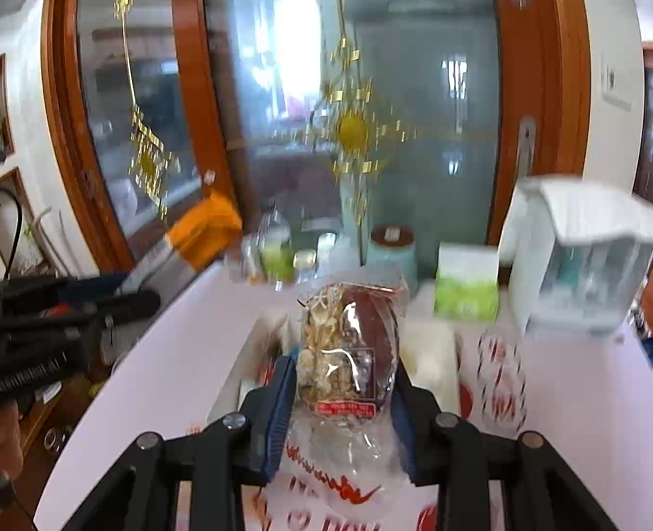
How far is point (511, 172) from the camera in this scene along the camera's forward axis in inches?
19.07

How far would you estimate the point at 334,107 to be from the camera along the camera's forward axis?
1.749 feet

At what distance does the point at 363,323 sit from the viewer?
0.107 m

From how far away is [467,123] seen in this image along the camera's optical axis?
479 mm

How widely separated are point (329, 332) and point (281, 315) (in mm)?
393

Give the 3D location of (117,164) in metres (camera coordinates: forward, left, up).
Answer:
(0.812, 0.735, 0.366)

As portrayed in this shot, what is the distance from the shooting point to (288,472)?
331 mm

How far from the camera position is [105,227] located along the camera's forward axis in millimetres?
985

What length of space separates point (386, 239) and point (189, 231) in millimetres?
444

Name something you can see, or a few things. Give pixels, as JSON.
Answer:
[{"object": "clear-wrapped nut pastry", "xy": [345, 365]}]

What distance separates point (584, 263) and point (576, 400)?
0.771 ft

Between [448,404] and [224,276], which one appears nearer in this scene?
[448,404]

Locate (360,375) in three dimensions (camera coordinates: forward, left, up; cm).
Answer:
(10.0, -1.2, -3.9)

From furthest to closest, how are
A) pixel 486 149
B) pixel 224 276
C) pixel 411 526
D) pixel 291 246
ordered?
pixel 224 276 > pixel 291 246 > pixel 486 149 > pixel 411 526

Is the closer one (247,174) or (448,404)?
(448,404)

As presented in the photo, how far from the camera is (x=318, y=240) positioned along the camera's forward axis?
2.356 ft

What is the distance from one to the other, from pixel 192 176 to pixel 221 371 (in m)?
0.551

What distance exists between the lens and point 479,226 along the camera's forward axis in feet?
1.922
